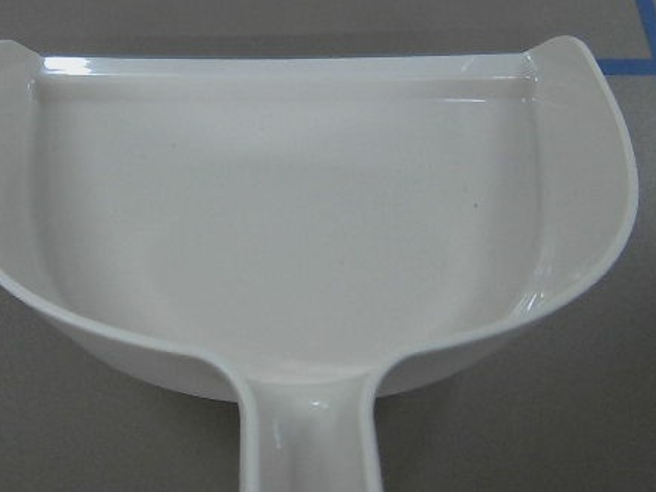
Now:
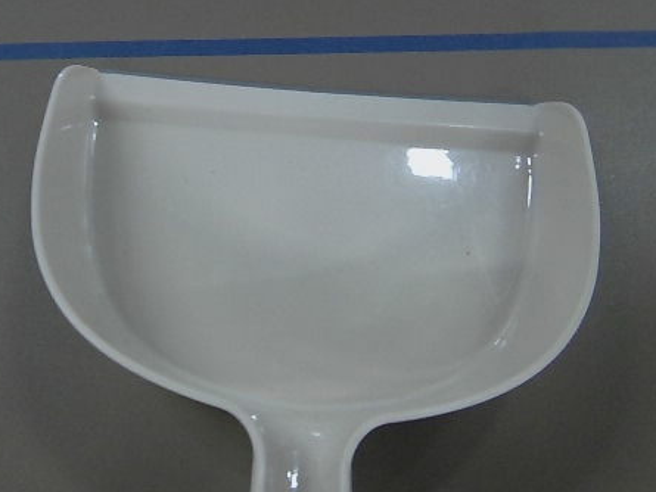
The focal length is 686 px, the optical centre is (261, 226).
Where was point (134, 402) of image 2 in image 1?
[104, 438]
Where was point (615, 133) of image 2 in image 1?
hidden
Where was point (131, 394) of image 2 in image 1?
[101, 429]
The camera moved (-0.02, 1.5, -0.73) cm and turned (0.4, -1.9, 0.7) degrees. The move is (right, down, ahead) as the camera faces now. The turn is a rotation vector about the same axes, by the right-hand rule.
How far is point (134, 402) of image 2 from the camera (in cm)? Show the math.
In image 1: (104, 438)
Lens distortion: small
Corrected for the turn = (104, 438) rotated by (-0.4, 1.9, -0.7) degrees = (130, 444)
Parallax in y = 444 - 402 = 42 px
Pixels from centre = 444 - 226 = 218 px
Depth = (focal length * move down - pixels from centre * move ahead) / parallax = (686 * 1.5 - 218 * (-0.73)) / 42 = (1029 - (-159.14)) / 42 = 1188.14 / 42 = 28.3 cm
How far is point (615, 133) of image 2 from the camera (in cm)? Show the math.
In image 1: hidden, so can't triangulate
Depth by eye: about 33.2 cm
